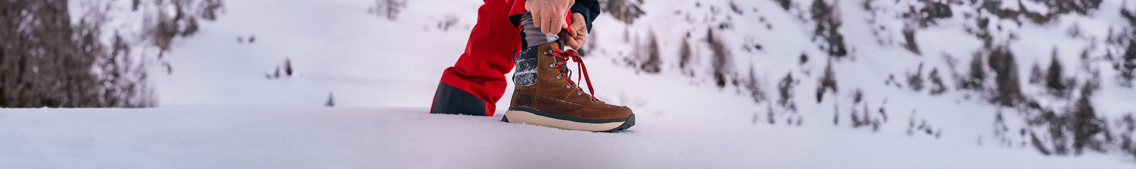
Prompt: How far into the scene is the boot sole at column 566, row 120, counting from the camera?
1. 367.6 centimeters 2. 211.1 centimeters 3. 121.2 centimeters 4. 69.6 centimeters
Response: 3

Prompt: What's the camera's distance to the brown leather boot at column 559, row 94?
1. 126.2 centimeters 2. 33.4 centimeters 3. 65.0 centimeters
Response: 1

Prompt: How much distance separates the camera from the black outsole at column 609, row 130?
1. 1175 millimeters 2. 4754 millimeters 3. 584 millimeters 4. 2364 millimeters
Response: 1

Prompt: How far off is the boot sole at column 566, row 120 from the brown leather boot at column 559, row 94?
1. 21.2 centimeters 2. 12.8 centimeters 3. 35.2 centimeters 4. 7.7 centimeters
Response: 4

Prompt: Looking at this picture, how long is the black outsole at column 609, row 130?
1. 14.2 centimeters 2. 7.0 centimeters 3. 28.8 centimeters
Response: 3

